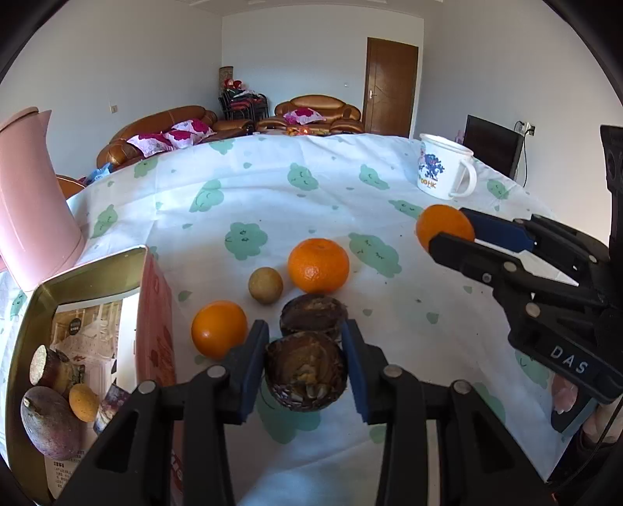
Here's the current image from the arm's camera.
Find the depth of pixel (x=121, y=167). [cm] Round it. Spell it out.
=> One hundred forty-six centimetres.
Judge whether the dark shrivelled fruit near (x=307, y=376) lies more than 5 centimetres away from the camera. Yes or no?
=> Yes.
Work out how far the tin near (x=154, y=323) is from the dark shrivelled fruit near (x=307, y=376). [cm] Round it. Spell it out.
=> Ten centimetres.
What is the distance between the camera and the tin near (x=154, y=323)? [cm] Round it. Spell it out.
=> Twelve centimetres.
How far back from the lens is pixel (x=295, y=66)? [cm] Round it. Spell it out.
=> Two hundred ninety-five centimetres.
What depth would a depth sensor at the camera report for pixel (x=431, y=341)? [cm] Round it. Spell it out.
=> Fifteen centimetres.
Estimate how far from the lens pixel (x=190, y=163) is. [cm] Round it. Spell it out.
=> Thirty-one centimetres.
